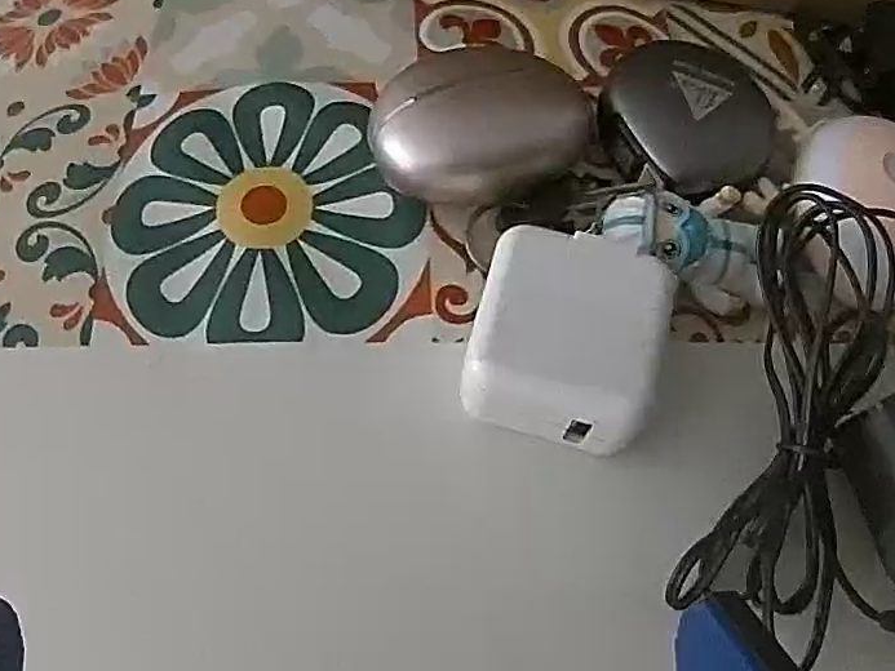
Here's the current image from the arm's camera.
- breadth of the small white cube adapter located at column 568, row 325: 1.6 inches
